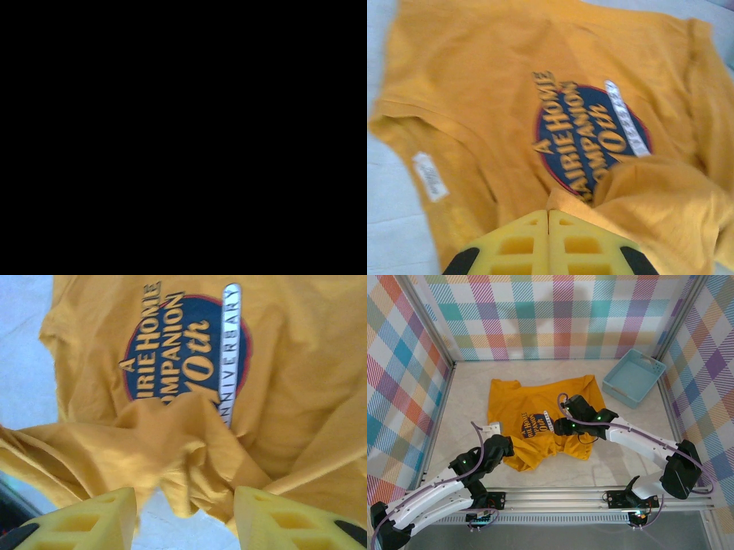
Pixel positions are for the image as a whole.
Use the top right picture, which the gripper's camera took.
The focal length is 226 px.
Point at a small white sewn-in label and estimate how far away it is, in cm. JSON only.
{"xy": [430, 176], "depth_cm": 20.9}
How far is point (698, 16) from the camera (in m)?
0.51
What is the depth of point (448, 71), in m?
0.26
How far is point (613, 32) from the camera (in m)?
0.39
